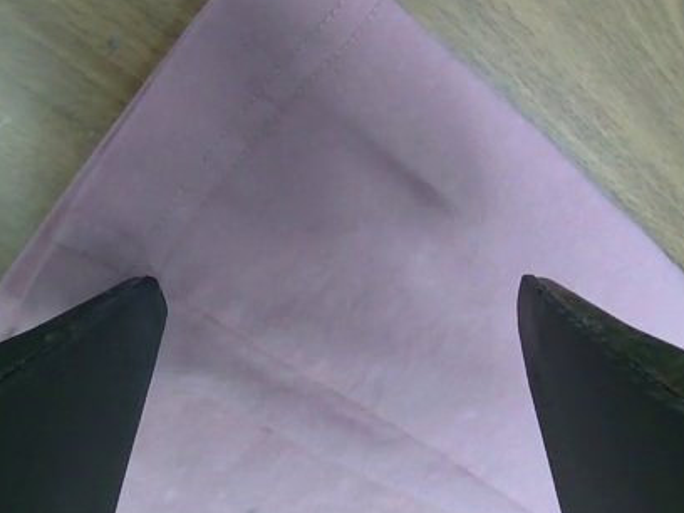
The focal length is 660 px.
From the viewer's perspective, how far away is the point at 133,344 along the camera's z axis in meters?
0.133

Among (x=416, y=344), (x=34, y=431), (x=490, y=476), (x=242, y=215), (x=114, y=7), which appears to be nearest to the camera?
(x=34, y=431)

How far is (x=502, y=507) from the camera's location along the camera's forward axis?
0.227 metres

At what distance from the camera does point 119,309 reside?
5.00 inches

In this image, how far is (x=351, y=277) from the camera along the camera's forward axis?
178mm

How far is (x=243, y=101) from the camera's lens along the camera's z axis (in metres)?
0.153

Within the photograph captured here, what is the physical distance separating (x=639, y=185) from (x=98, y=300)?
14.8 centimetres

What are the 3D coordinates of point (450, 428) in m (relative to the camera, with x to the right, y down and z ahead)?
(0.034, 0.054, 0.207)

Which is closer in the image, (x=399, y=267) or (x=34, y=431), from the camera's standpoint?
(x=34, y=431)

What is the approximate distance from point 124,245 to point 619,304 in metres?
0.146

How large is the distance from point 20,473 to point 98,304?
3.9cm

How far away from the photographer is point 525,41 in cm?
16.1

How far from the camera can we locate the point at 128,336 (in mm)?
131

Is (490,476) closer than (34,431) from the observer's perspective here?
No

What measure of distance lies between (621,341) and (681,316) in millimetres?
129

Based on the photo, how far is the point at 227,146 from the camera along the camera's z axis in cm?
15.6

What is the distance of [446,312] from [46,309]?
10.6cm

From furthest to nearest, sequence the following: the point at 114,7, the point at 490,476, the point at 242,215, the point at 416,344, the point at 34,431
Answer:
the point at 490,476
the point at 416,344
the point at 242,215
the point at 114,7
the point at 34,431

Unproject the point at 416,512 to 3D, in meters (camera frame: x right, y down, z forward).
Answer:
(0.025, 0.084, 0.219)

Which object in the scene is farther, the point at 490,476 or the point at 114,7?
the point at 490,476

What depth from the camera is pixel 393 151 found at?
166 mm

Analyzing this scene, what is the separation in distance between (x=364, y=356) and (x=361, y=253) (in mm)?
32

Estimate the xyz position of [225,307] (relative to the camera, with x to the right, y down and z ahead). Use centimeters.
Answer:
(-3.0, 1.3, 17.3)
